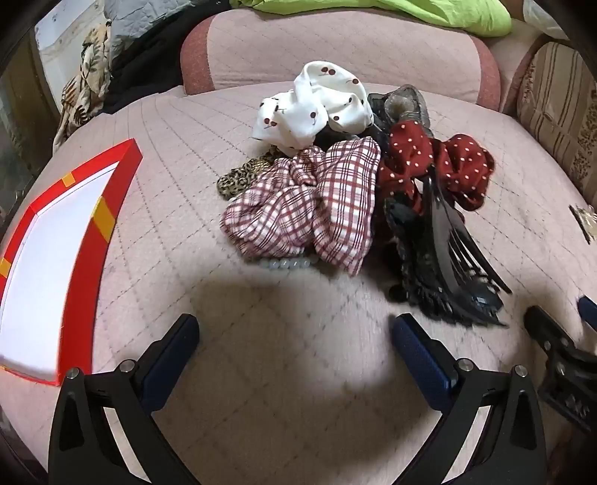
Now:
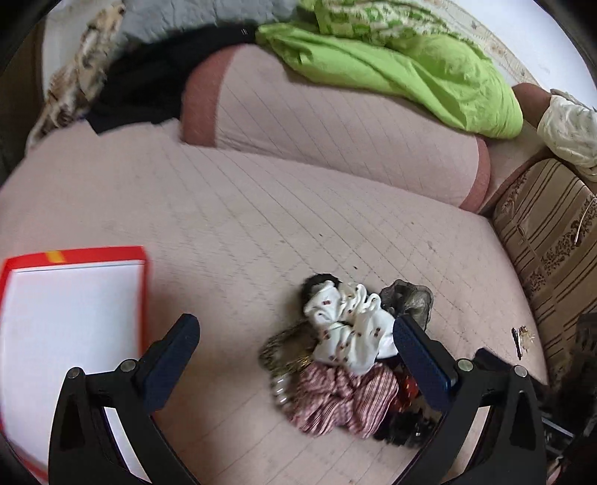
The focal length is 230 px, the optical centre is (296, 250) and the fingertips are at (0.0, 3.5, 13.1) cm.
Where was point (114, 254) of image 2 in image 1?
[112, 155]
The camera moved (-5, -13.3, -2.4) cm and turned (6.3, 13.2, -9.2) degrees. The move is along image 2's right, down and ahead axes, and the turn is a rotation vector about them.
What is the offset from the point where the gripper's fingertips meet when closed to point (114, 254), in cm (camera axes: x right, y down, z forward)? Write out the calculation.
Match in image 1: (112, 155)
Lens distortion: too large to triangulate
Depth by eye ≈ 19.8 cm
Right of the camera ≈ -20.5 cm
Down from the camera ≈ 0.5 cm
From the fingertips = (right, down, depth) − fingertips = (-20.5, 0.5, 19.8) − (0.0, 3.5, 13.1) = (-20.5, -3.0, 6.7) cm
Would the fingertips close on that exact spot? no
